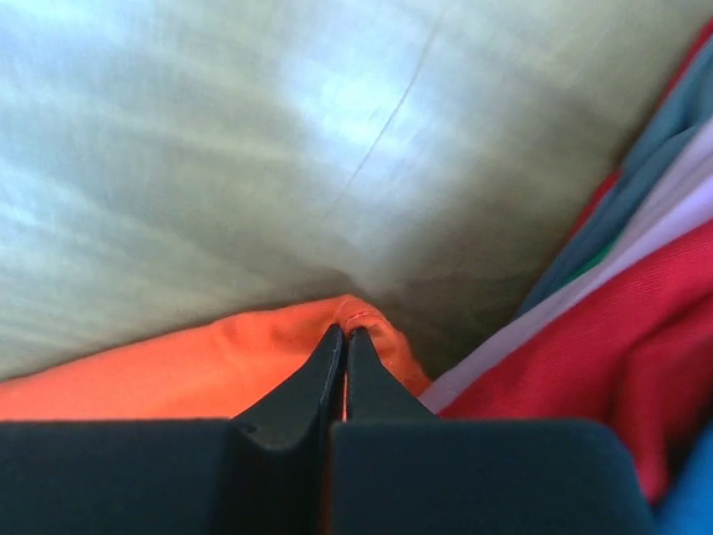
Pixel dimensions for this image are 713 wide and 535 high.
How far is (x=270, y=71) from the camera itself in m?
0.131

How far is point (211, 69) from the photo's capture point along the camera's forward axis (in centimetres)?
12.7

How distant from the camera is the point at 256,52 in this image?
5.04 inches

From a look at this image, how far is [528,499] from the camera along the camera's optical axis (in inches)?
1.17

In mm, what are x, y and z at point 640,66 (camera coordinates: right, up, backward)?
(92, 65, -154)

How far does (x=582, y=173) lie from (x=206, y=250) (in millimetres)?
128

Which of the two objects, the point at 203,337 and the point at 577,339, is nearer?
the point at 577,339

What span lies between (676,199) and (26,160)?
0.169 meters

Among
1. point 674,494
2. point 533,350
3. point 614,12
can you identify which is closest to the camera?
point 674,494

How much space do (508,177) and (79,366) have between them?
149 mm

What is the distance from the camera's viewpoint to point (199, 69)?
0.416 ft

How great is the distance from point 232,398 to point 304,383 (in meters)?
0.070

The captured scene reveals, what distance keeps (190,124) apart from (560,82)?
4.41 inches

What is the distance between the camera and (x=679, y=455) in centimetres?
10.5

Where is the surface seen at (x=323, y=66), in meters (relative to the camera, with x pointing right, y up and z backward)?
(-0.009, 0.055, -0.133)

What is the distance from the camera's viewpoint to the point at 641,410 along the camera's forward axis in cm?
10.5

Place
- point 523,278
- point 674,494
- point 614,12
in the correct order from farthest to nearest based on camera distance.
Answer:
1. point 523,278
2. point 614,12
3. point 674,494

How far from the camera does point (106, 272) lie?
14.4cm

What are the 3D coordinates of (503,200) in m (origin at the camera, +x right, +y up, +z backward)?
(0.050, 0.023, -0.163)

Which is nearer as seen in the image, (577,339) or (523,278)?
(577,339)

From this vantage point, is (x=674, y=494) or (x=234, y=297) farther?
(x=234, y=297)

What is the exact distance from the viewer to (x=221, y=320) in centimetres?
15.7

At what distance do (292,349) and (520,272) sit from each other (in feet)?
0.287
